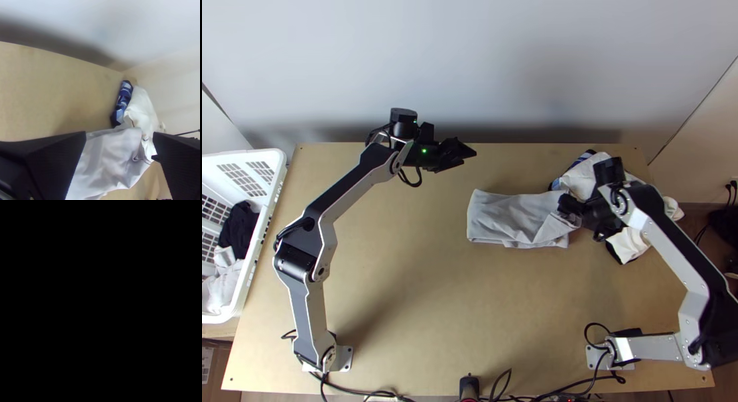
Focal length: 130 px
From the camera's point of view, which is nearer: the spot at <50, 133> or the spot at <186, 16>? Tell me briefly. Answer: the spot at <50, 133>
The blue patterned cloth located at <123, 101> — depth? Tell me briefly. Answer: I'd estimate 45.8 cm.
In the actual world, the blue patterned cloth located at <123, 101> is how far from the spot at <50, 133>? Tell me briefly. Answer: roughly 29.2 cm
